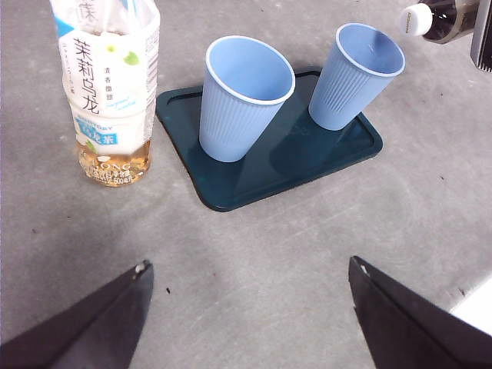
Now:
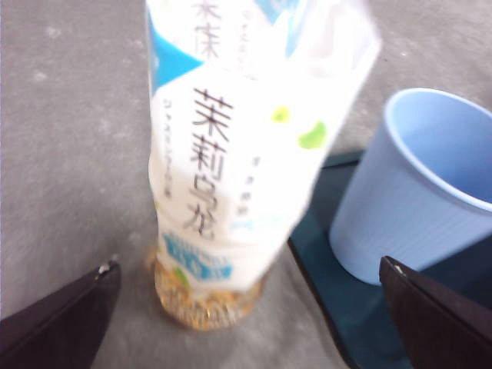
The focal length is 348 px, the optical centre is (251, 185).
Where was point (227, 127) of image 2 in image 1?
[90, 54]
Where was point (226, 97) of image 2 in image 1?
[86, 41]
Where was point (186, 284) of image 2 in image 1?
[95, 151]
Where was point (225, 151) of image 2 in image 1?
[92, 65]
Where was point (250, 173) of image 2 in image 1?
[106, 76]
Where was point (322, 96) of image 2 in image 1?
[126, 41]
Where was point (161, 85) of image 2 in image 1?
[60, 37]
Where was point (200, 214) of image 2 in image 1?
[89, 100]
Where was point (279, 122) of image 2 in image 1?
[111, 52]
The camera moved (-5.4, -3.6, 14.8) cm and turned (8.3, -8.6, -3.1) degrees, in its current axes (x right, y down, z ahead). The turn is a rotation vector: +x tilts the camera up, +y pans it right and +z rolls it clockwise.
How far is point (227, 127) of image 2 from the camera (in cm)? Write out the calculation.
Same point in image 1: (90, 54)
Lens distortion: small
With the camera's turn undone = (90, 54) rotated by (-8.3, 8.6, 3.1) degrees = (160, 108)
Parallax in x = 160 - 227 = -67 px
Pixels from centre = 160 - 251 = -91 px
Depth = (focal length × move right - pixels from centre × move ahead) / parallax = (348 × (-5.4) - (-91) × 14.8) / (-67) = (-1879.2 - (-1346.8)) / (-67) = -532.4 / (-67) = 7.9 cm
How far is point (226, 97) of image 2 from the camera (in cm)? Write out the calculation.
Same point in image 1: (86, 41)
Lens distortion: small
With the camera's turn undone = (86, 41) rotated by (-8.3, 8.6, 3.1) degrees = (158, 97)
Parallax in x = 158 - 226 = -68 px
Pixels from centre = 158 - 251 = -93 px
Depth = (focal length × move right - pixels from centre × move ahead) / parallax = (348 × (-5.4) - (-93) × 14.8) / (-68) = (-1879.2 - (-1376.4)) / (-68) = -502.8 / (-68) = 7.4 cm
